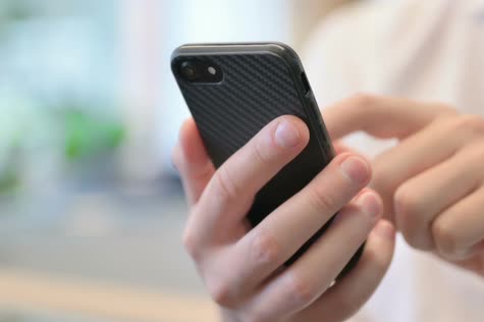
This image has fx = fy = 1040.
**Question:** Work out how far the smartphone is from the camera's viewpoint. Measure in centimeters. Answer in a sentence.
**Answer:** The smartphone is at a depth of 54.0 cm.

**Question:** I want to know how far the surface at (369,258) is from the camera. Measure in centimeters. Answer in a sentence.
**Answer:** Looking through the camera, the surface at (369,258) is about 57.9 cm away.

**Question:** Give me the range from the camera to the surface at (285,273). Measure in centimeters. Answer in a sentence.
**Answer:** The z-distance from the camera to the surface at (285,273) is 55.2 cm.

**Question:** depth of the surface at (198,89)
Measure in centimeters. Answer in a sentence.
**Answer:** The surface at (198,89) has a depth from the camera of 54.7 cm.

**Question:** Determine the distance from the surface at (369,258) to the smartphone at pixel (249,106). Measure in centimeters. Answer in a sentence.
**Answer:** Between the surface at (369,258) and the smartphone at pixel (249,106), the distance is 11.2 cm.

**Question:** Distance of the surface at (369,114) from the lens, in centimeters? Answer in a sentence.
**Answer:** The camera is separated from the surface at (369,114) by 60.3 cm.

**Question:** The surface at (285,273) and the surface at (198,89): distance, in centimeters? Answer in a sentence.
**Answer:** Taking depth into account, the surface at (285,273) and the surface at (198,89) are 10.8 cm apart.

